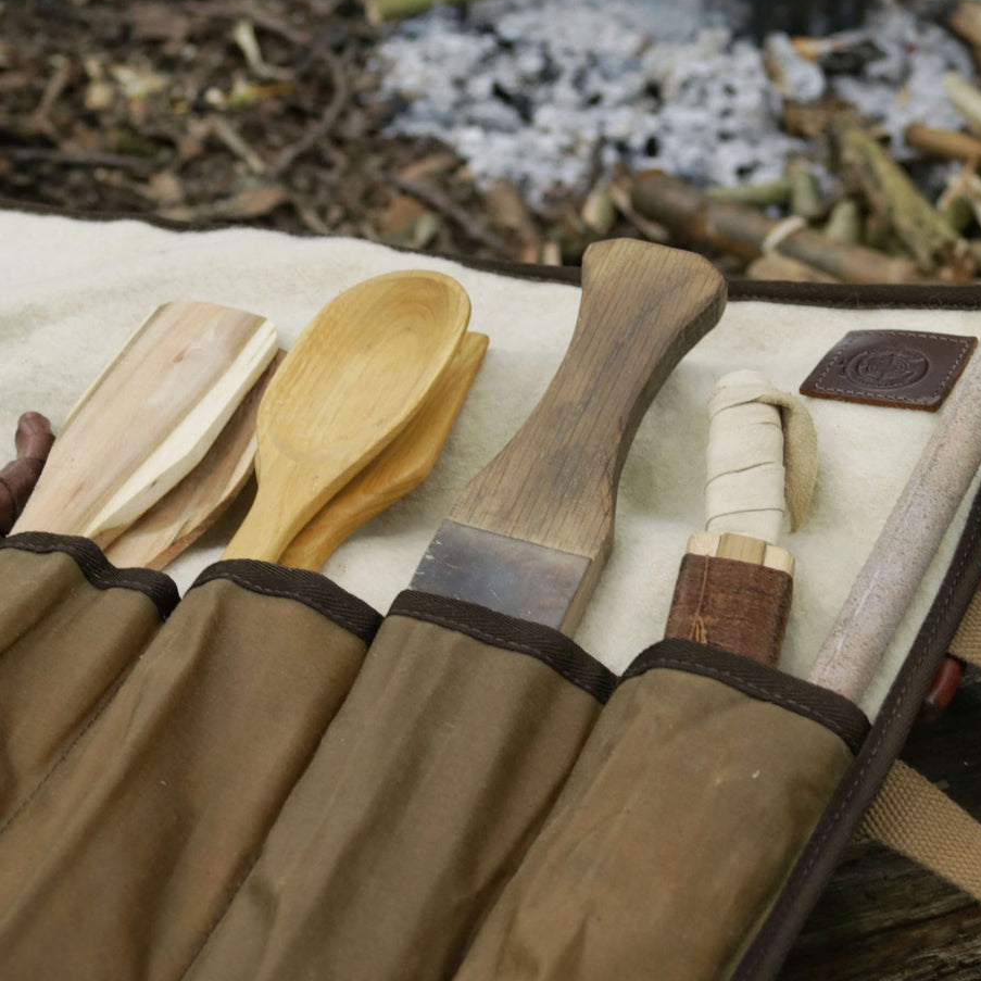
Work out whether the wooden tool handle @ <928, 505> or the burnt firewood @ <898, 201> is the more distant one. Probably the burnt firewood.
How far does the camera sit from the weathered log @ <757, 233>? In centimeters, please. Maybe 117 cm.
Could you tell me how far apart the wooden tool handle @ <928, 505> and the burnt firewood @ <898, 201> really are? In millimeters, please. Straight line: 544 mm.
